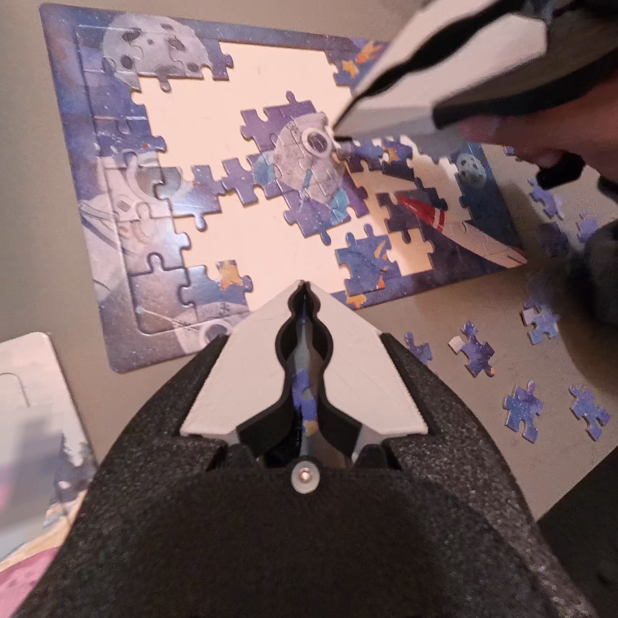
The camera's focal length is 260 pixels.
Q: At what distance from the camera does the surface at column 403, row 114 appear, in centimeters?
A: Its depth is about 13.2 centimeters.
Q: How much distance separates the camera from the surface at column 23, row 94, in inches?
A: 5.4 inches from the camera.
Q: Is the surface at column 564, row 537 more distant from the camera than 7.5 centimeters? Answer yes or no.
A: yes
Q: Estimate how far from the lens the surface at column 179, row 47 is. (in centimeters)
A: The surface at column 179, row 47 sits about 16.8 centimeters away.
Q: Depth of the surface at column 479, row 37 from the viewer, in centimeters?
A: Its depth is about 11.2 centimeters.
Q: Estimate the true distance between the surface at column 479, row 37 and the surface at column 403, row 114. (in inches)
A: Best guess: 1.5 inches.
